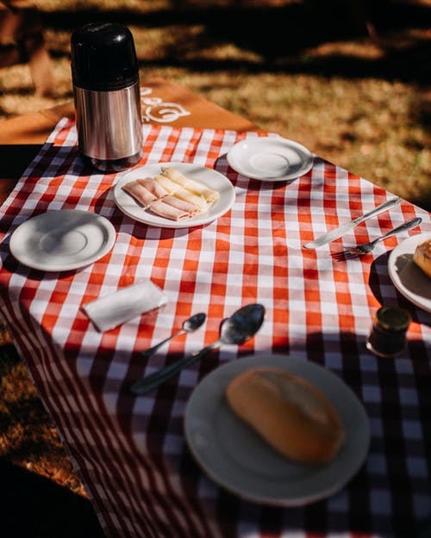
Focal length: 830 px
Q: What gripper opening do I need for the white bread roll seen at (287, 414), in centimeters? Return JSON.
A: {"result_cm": 7.9}
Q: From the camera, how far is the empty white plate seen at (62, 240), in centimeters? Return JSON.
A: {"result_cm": 117.7}
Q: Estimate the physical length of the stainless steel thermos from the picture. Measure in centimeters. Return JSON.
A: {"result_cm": 22.3}
